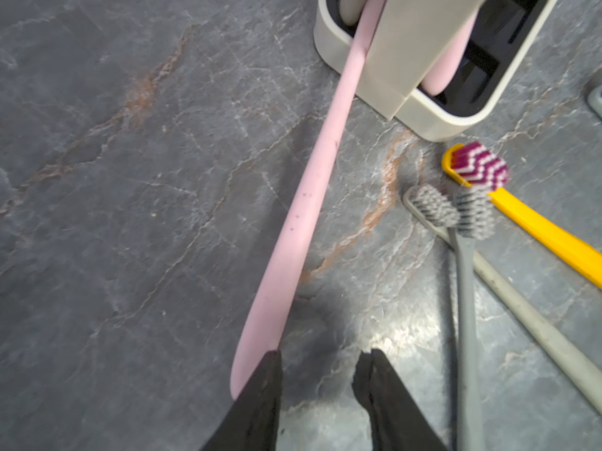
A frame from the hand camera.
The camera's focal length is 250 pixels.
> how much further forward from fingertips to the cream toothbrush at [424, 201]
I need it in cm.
3 centimeters
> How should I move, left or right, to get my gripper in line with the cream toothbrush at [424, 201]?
right
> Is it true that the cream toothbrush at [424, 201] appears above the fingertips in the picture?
yes
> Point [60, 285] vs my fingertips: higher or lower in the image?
higher
